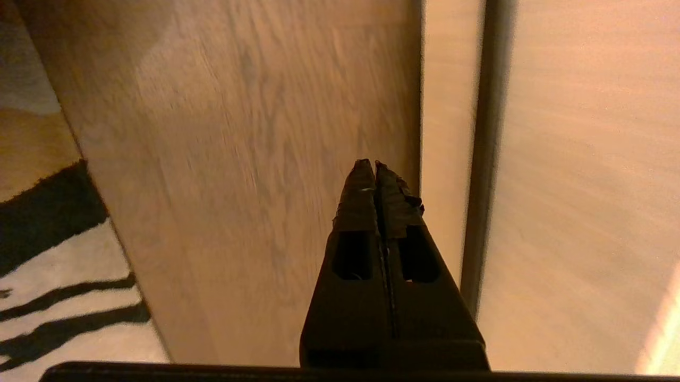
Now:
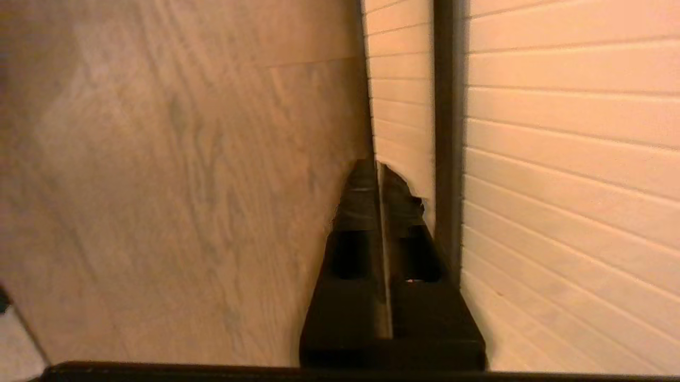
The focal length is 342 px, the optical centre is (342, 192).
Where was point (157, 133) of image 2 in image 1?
[230, 82]
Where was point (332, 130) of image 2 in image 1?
[383, 92]
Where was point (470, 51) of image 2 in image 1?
[517, 8]
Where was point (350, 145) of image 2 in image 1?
[399, 107]
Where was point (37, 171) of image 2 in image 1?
[134, 107]
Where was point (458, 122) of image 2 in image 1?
[499, 75]
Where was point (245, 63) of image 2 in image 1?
[310, 23]
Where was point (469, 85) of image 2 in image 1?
[513, 40]
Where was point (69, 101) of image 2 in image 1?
[163, 49]
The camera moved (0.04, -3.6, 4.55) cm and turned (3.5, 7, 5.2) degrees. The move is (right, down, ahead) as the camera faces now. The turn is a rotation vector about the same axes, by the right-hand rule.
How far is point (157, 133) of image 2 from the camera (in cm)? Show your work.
In image 1: (230, 82)
Lens distortion: small
Corrected for the turn = (230, 82) rotated by (-3.5, -7, -5.2) degrees = (175, 112)
Shift in y = 112 - 133 = -21 px
Pixels from centre = 112 - 192 = -80 px
Depth = (focal length × move down - pixels from centre × move ahead) / shift = (342 × (-3.6) - (-80) × 4.55) / (-21) = (-1231.2 - (-364)) / (-21) = -867.2 / (-21) = 41.3 cm
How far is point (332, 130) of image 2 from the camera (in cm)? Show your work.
In image 1: (383, 92)
Lens distortion: small
Corrected for the turn = (383, 92) rotated by (-3.5, -7, -5.2) degrees = (333, 113)
Shift in y = 113 - 130 = -17 px
Pixels from centre = 113 - 192 = -79 px
Depth = (focal length × move down - pixels from centre × move ahead) / shift = (342 × (-3.6) - (-79) × 4.55) / (-17) = (-1231.2 - (-359.45)) / (-17) = -871.75 / (-17) = 51.3 cm
